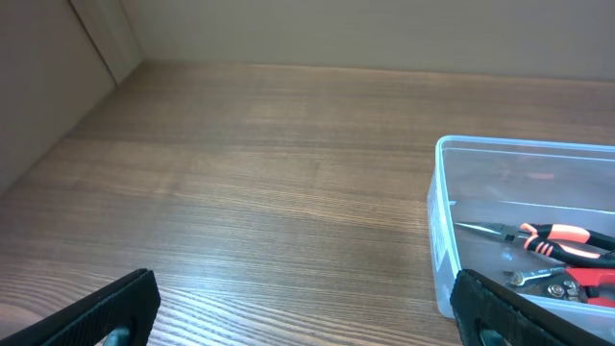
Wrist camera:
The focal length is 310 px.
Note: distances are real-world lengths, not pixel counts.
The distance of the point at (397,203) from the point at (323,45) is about 377 mm.
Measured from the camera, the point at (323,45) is 630 mm away.
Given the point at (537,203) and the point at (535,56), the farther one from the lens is the point at (535,56).
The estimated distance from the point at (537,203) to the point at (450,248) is 221 mm.
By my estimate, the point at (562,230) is 363 mm from the camera.
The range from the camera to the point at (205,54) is 693 mm.
